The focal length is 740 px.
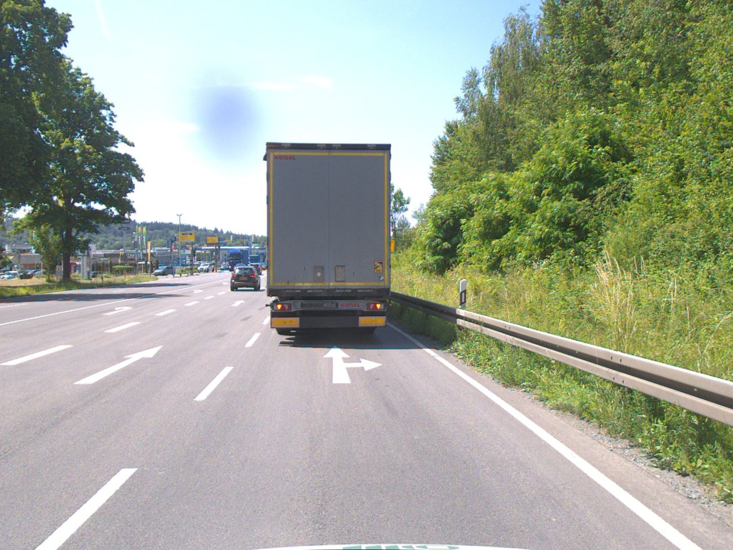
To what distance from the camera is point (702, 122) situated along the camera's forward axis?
18529mm

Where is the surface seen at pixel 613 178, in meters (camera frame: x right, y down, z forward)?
(7.35, -2.73, 22.03)

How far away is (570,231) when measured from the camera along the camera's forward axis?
78.1 ft

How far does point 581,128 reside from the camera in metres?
23.5

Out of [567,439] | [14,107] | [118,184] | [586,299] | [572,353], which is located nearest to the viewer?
[567,439]

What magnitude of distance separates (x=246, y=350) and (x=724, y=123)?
1283cm

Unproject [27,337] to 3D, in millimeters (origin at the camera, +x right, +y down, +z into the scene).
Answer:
(-7538, 1315, 16414)

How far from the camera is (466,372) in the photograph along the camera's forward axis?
36.4 ft

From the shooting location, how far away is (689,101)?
21.8 meters

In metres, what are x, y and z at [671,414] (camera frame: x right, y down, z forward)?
(2.65, 1.15, 6.44)

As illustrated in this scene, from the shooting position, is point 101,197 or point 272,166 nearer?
point 272,166

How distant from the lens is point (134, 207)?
6778 centimetres

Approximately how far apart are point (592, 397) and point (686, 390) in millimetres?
1842

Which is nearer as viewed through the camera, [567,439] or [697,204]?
[567,439]

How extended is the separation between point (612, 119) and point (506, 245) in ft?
21.0

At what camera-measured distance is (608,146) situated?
21897mm

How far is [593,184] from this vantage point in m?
22.2

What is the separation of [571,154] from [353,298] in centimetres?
900

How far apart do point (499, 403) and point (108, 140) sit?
56.9 metres

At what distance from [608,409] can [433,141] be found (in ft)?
199

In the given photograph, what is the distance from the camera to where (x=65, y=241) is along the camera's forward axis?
62.4 m

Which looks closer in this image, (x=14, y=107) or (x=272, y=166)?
(x=272, y=166)

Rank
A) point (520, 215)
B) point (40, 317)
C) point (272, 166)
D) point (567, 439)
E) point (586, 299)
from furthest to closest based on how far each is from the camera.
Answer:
1. point (520, 215)
2. point (40, 317)
3. point (586, 299)
4. point (272, 166)
5. point (567, 439)
